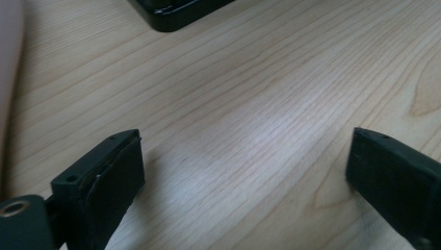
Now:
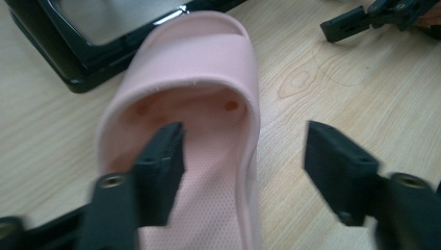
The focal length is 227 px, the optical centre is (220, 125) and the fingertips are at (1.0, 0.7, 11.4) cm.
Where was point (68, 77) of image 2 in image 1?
[153, 5]
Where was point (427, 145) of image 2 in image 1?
out of view
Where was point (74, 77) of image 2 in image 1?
[162, 7]
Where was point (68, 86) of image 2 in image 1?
[149, 22]
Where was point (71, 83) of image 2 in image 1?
[154, 15]
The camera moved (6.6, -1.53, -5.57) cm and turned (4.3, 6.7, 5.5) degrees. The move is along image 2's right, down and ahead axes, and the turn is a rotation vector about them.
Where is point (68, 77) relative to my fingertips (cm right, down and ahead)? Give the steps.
Same point in image 1: (153, 5)
Lens distortion: small
Without the rotation = (153, 5) rotated by (-4.3, -6.7, -5.5) degrees = (115, 29)
Shift in y = 29 - 77 = -48 px
Pixels from centre = 29 - 125 = -96 px
Depth = (focal length · move down - pixels from centre · move ahead) / shift = (227 · (-1.53) - (-96) · (-5.57)) / (-48) = (-347.31 - 534.72) / (-48) = -882.03 / (-48) = 18.4 cm
Right of the camera ≈ -12.5 cm
Down from the camera ≈ -3.9 cm
Offset = (right, down, depth) - fingertips = (-12.5, -3.9, 18.4) - (1.0, 0.7, 11.4) = (-13.5, -4.6, 7.0) cm
Would closing now pinch that exact spot? no
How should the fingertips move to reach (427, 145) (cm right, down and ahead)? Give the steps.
Same point in image 1: out of view, so can't triangulate
Depth ≈ 18.4 cm
Right of the camera ≈ 17.0 cm
Down from the camera ≈ 1.6 cm
Offset = (right, down, depth) - fingertips = (17.0, 1.6, 18.4) - (1.0, 0.7, 11.4) = (16.0, 0.9, 7.0) cm
Would closing now pinch that exact spot? no
